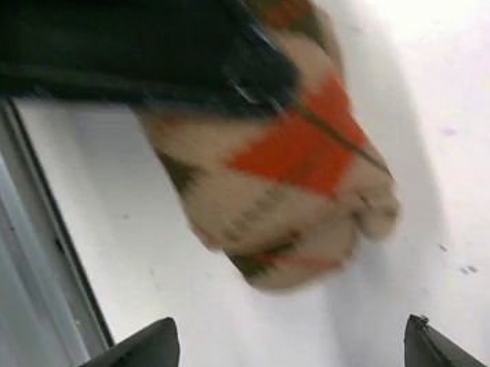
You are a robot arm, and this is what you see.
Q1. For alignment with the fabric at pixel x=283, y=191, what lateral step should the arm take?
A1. 0.1 cm to the left

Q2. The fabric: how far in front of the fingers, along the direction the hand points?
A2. 2.3 cm

